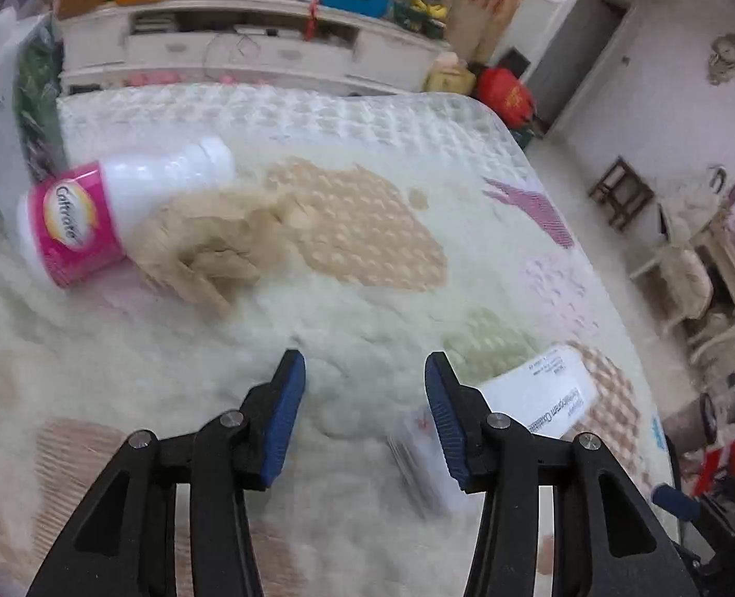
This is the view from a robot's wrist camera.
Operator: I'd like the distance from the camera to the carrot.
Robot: Not in frame.
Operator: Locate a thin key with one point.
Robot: No thin key visible.
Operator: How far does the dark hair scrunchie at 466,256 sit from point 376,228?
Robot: Not in the image.
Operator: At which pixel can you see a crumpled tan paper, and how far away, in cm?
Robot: 208,252, 11.3 centimeters
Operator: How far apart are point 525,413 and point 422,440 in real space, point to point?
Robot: 4.9 centimeters.
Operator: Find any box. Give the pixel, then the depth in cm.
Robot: 530,402, 13.0 centimeters
